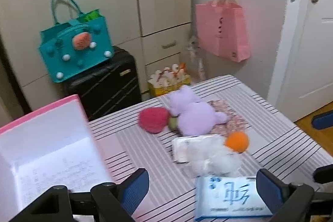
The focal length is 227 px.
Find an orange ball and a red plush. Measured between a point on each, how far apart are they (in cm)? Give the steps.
Orange ball: at (237, 142), depth ≈ 39.8 cm
Red plush: at (152, 121), depth ≈ 43.9 cm
Offset in the image plane ≈ 16.4 cm
Depth offset = 43.9 - 39.8 = 4.1 cm
Total distance = sqrt(offset in the image plane^2 + depth offset^2) = sqrt(16.4^2 + 4.1^2) = 16.9 cm
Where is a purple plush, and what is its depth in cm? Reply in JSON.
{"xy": [191, 116], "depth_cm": 41.3}
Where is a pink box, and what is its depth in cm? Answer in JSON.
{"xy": [37, 115], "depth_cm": 33.4}
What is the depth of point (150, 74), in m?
1.36
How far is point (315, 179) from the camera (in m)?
0.17
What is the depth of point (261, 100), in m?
0.55
